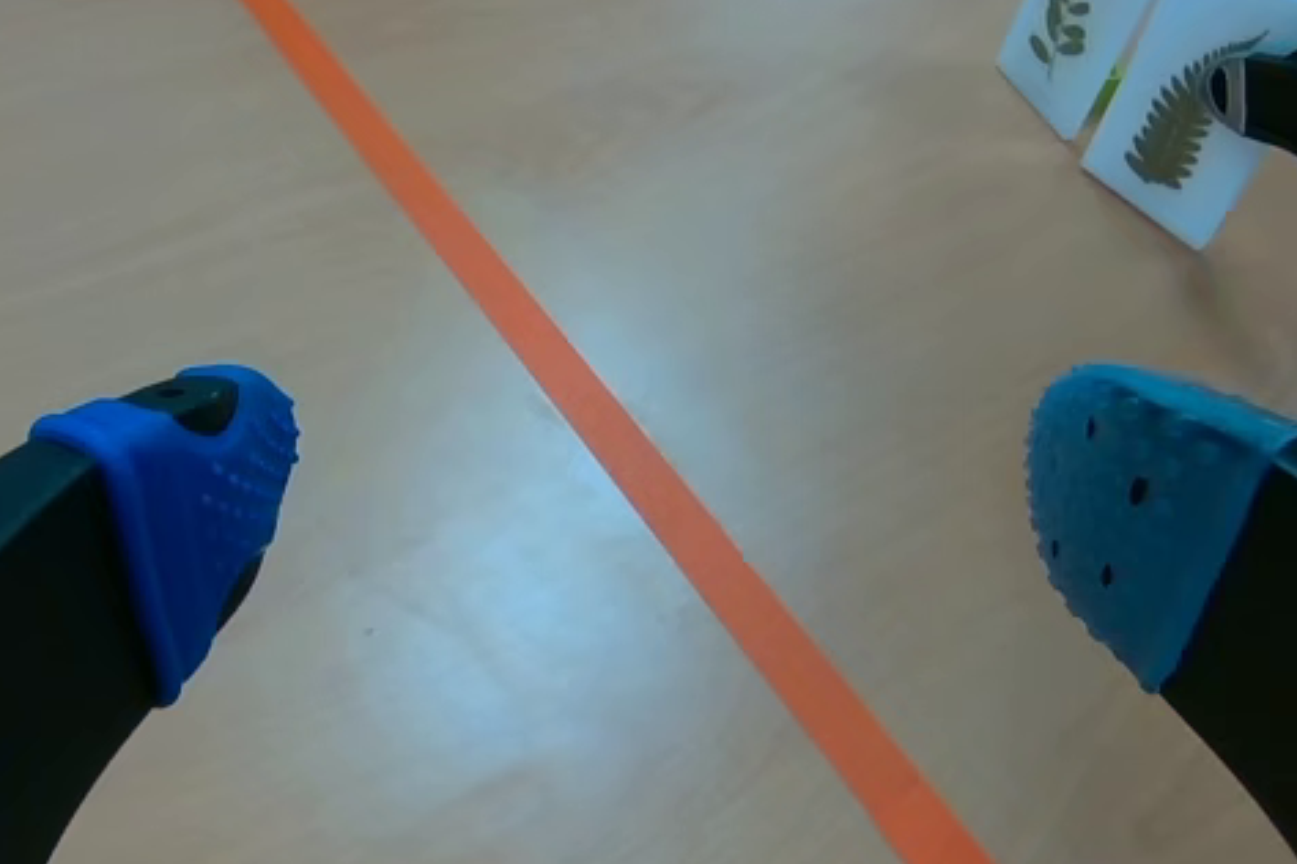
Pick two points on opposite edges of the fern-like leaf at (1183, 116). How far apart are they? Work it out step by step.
True span ≈ 6.1 cm
Edges: (1148, 182), (1221, 47)
Span in the image = √((1221 − 1148)² + (182 − 47)²) = 153 px
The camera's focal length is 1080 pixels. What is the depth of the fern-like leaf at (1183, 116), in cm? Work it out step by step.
Distance = focal length × true span / span in the image = 1080 × 6.1 / 153 = 43.1 cm
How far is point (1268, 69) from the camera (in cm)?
37.1
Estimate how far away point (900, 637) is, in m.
0.320
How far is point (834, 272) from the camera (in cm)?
40.8
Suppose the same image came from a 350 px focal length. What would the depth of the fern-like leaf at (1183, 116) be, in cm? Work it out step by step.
Distance = focal length × true span / span in the image = 350 × 6.1 / 153 = 14.0 cm
